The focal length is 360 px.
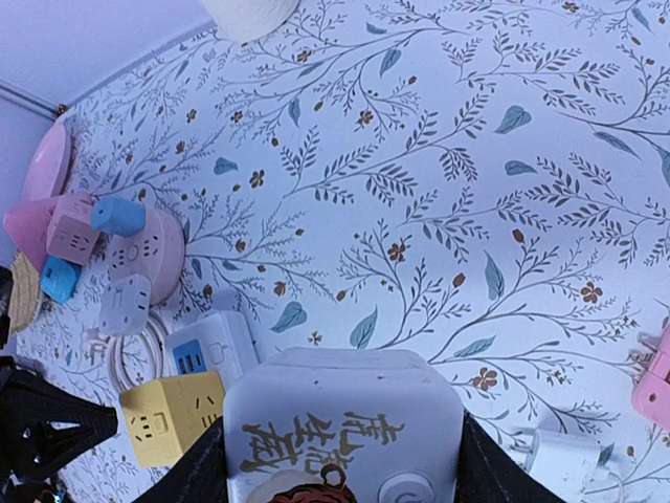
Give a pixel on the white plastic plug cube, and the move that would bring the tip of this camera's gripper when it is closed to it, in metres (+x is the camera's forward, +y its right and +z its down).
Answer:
(562, 464), offset (0.062, 0.132, 0.075)

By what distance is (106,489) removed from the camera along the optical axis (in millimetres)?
336

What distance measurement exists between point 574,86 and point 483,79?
2.92 inches

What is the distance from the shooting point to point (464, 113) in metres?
0.24

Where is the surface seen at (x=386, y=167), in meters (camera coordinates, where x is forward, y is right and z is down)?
(0.262, 0.037, -0.062)

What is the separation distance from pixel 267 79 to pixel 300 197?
14.1 cm

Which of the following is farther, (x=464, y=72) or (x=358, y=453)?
(x=464, y=72)

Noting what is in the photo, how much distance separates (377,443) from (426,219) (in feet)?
0.63

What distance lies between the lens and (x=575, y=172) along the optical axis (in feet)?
0.68

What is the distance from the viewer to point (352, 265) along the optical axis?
259 millimetres

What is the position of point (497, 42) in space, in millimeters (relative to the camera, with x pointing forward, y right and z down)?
(242, 133, -172)

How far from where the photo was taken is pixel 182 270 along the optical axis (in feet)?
1.07

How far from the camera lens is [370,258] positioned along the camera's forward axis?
25.5 centimetres

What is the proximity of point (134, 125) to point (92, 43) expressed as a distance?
0.22 meters

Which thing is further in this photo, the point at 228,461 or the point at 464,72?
the point at 464,72

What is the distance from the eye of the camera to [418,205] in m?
0.25

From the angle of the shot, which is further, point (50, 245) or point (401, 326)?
point (50, 245)

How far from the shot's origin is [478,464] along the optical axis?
2.63 inches
